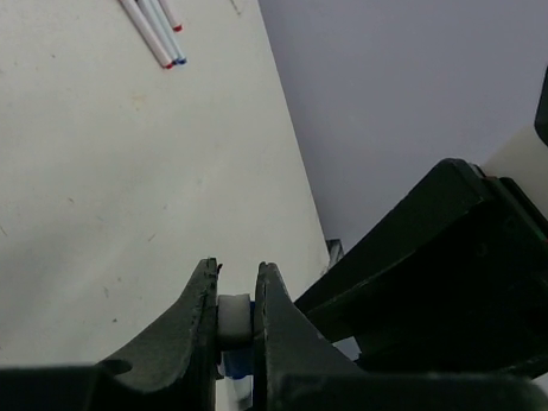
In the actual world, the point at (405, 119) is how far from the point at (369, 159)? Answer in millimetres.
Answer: Straight line: 88 mm.
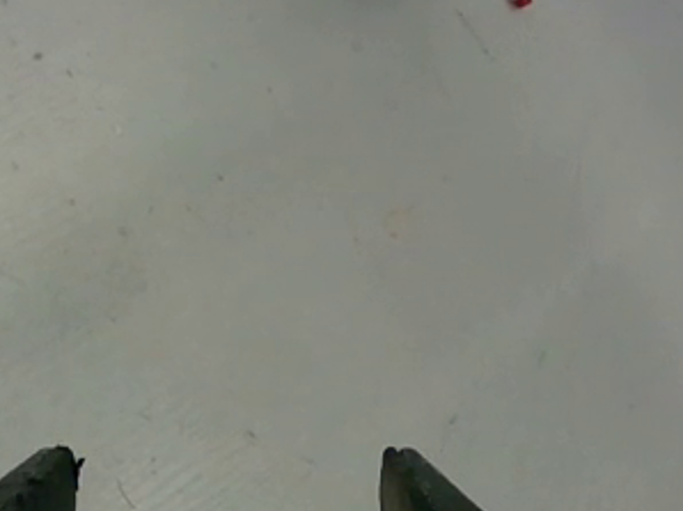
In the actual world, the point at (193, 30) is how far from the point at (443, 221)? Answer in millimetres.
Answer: Straight line: 133 mm.
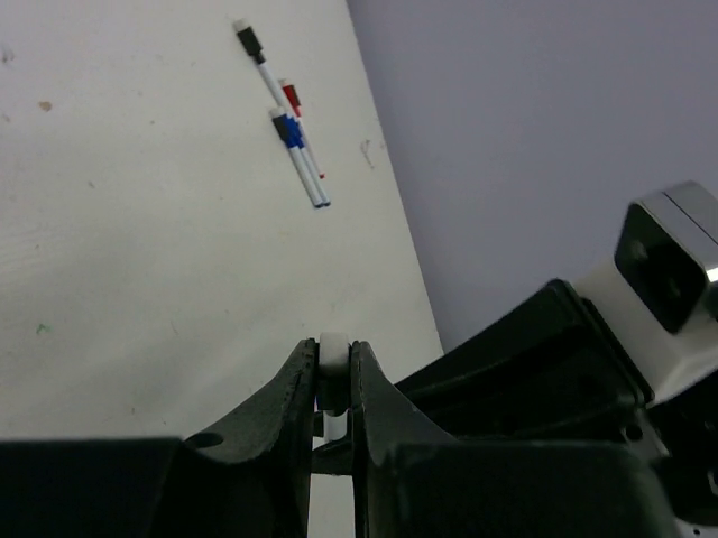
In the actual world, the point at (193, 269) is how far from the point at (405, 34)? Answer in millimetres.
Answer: Straight line: 576 mm.
